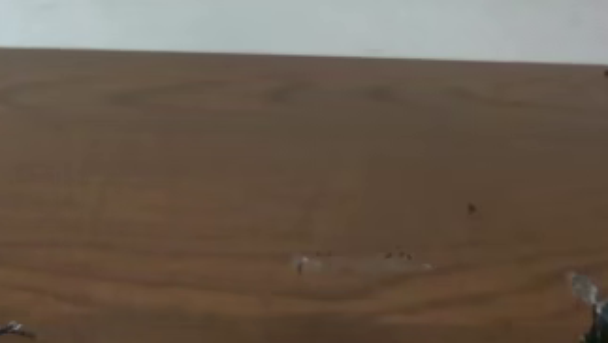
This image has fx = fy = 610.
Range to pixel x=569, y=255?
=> 0.384 meters
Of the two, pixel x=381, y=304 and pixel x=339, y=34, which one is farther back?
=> pixel x=339, y=34
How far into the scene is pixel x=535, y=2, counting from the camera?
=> 0.595 meters
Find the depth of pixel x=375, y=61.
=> 0.614 meters
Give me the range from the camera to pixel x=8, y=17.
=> 0.577 meters
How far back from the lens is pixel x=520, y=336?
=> 0.327 meters
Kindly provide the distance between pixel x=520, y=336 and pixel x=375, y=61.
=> 0.350 meters
